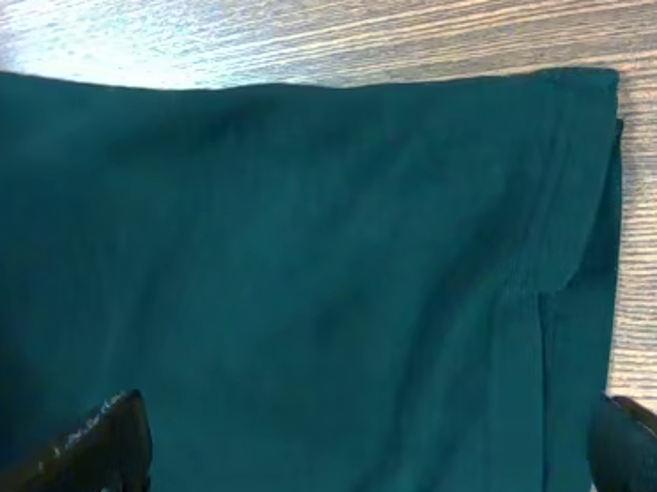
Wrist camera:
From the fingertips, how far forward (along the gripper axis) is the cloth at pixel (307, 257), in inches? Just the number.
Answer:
4.9
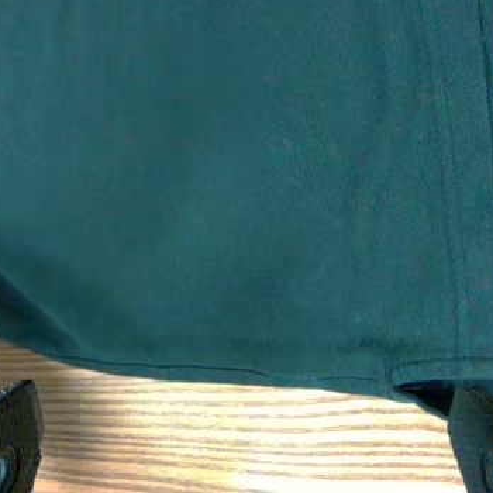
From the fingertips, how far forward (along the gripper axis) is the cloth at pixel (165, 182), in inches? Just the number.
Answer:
6.1
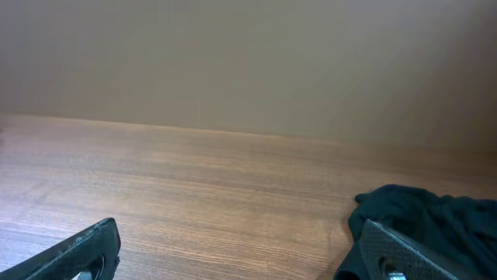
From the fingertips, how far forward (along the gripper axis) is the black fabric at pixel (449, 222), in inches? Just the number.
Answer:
6.2
